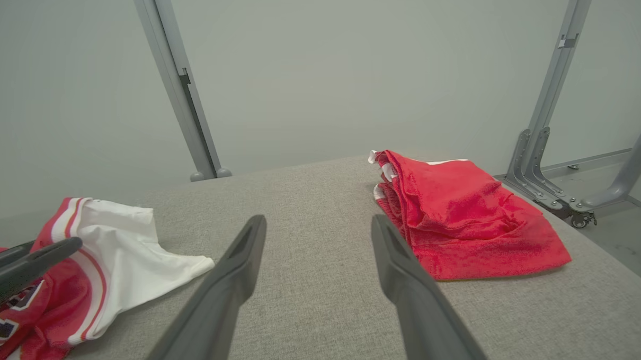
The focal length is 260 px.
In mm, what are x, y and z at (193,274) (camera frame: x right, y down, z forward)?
(-113, 83, 222)

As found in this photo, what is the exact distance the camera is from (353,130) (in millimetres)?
767

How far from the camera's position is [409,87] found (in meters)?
0.738

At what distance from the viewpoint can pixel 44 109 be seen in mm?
579

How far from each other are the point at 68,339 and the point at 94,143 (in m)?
0.653

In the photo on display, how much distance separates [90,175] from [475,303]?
88.3 cm

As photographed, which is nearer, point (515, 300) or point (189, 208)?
point (515, 300)

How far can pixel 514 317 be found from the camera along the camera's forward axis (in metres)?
0.183

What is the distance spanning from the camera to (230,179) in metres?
0.420

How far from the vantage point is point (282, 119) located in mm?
710

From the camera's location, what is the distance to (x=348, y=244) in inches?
10.08

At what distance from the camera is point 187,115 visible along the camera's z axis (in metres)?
0.662

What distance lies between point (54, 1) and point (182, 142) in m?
0.361

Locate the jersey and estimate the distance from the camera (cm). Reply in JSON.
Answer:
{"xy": [118, 241], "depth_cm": 21.0}

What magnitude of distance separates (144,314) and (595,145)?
1363 millimetres

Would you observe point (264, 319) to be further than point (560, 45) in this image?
No

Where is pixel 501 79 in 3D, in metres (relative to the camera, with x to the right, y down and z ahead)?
(0.523, -0.292, 0.780)

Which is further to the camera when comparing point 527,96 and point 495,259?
point 527,96
